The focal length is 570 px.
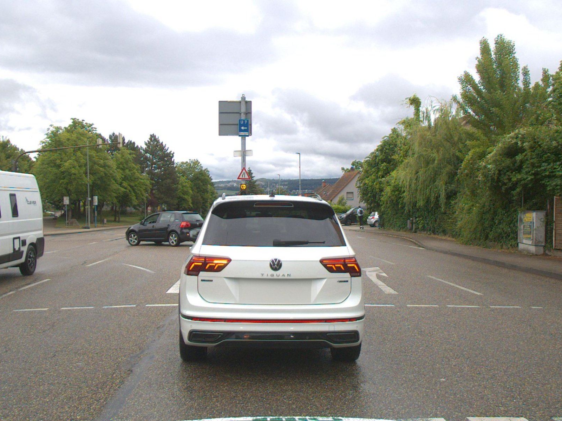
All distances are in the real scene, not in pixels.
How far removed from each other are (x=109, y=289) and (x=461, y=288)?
6.99 metres

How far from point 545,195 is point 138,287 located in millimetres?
14674

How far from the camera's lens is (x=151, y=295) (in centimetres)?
1014

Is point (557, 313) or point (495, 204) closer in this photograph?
point (557, 313)

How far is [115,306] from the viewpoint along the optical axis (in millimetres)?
8986

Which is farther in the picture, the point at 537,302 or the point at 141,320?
the point at 537,302

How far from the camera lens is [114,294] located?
1026cm

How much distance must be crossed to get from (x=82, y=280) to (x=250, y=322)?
894 centimetres

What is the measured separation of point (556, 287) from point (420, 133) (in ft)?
69.7

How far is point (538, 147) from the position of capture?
18654mm

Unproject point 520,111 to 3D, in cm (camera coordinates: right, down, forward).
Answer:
(950, -378, 2274)

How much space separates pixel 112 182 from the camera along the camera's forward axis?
64.4 metres

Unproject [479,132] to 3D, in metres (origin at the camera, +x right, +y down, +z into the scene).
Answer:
(7.62, -2.87, 21.99)

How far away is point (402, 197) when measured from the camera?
39347 millimetres

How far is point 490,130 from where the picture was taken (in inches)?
903

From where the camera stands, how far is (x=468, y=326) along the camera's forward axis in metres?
7.65

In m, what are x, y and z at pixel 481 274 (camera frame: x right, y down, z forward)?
(4.95, 1.51, 14.18)

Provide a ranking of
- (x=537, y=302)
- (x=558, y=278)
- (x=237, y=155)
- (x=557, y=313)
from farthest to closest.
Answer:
(x=237, y=155), (x=558, y=278), (x=537, y=302), (x=557, y=313)

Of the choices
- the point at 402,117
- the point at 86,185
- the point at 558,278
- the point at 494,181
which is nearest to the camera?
the point at 558,278

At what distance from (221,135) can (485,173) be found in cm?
1802

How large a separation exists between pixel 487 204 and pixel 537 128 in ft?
13.6

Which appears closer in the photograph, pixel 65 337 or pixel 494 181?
pixel 65 337

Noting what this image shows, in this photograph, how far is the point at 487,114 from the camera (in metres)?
22.8
